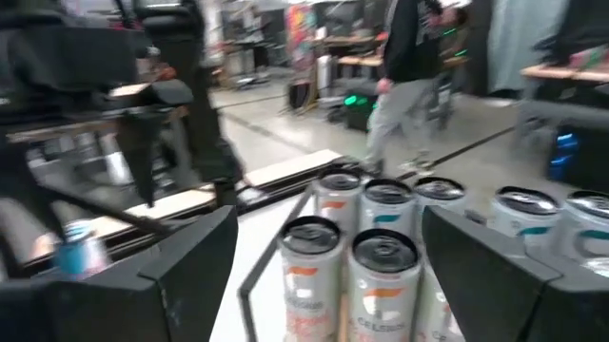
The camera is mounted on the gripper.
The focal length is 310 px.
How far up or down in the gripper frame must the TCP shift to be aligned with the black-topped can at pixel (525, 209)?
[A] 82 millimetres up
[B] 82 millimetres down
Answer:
B
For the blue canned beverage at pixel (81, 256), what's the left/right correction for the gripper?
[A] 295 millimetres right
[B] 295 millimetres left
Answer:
B
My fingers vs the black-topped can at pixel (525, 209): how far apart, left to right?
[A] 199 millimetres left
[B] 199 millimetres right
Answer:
B
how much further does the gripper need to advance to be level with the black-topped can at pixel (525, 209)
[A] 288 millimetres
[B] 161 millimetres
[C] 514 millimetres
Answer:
B
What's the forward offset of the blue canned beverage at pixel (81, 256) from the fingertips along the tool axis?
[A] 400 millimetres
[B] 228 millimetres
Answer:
B
